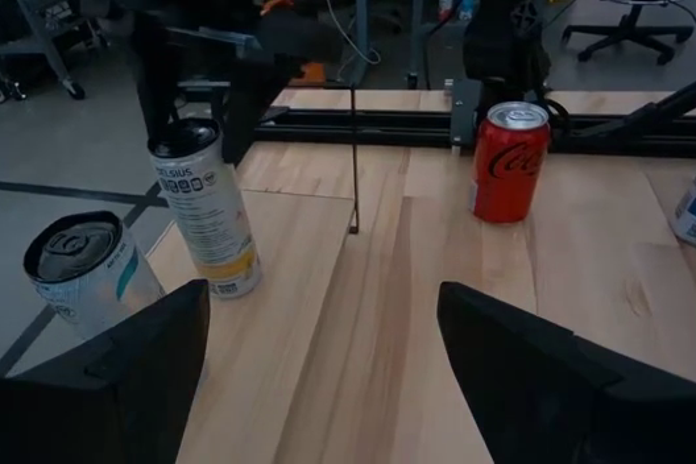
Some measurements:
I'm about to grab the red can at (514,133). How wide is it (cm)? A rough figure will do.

6 cm.

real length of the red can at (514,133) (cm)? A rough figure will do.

13 cm.

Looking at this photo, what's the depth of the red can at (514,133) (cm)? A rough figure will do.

40 cm.

